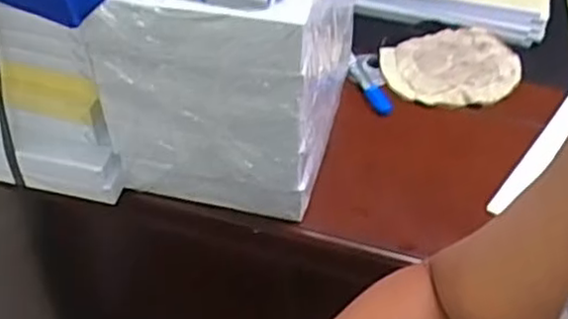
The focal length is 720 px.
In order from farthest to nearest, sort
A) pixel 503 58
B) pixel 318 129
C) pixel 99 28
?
1. pixel 503 58
2. pixel 318 129
3. pixel 99 28

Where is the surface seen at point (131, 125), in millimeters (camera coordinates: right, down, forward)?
(-158, -35, 739)

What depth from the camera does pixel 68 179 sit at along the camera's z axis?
31.65 inches

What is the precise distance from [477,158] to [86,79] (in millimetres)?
454

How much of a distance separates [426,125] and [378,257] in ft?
0.65

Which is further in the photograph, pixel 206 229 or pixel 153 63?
pixel 206 229

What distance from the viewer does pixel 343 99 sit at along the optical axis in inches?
36.58

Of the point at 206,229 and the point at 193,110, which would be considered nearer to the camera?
the point at 193,110

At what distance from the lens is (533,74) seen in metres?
0.99

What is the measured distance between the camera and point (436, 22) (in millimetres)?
1016

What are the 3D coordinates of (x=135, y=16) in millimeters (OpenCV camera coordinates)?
(-133, -128, 637)

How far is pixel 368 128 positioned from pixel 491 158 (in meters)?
0.15

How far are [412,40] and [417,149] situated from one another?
0.617ft

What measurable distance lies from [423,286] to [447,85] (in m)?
0.56

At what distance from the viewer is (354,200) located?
81.1 centimetres

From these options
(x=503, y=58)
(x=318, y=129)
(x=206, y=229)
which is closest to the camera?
(x=318, y=129)

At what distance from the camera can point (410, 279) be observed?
42.7 centimetres

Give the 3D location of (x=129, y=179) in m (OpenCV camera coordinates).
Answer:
(-0.175, 0.022, 0.807)

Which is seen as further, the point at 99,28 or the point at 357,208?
the point at 357,208

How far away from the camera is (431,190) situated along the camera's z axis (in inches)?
32.59

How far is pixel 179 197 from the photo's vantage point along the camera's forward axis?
2.697 feet

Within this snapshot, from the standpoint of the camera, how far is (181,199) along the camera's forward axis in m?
0.83

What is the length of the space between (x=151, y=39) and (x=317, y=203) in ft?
0.89
